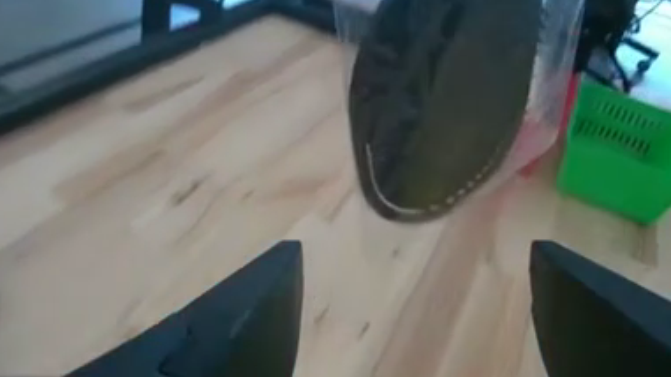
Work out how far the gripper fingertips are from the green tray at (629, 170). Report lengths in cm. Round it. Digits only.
43
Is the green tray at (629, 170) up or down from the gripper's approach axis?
down
